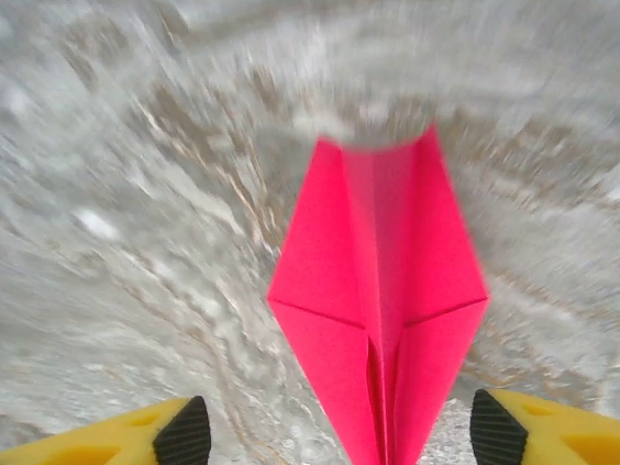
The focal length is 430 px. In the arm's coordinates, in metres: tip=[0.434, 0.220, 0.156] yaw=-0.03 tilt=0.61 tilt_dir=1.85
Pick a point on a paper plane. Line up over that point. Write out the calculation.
Paper plane: pixel (377, 317)
Going straight down, the gripper lands at: (389, 356)
Gap right in the picture ~ -0.005 m
Gap up in the picture ~ 0.019 m
Picture right, in the arm's axes = (cos(yaw), sin(yaw)) = (cos(-0.03), sin(-0.03)) = (1.000, -0.030)
Picture up, in the arm's axes = (-sin(yaw), cos(yaw)) = (0.030, 1.000)
Move = gap right * picture right + gap up * picture up = -0.005 * (1.000, -0.030) + 0.019 * (0.030, 1.000) = (-0.004, 0.019) m
Goal = tip + move = (0.434, 0.220) + (-0.004, 0.019) = (0.430, 0.239) m
Distance to move = sqrt((-0.004)**2 + 0.019**2) = 0.019 m
Lined up to begin with (within 0.02 m)? 0.019 < 0.02, so yes
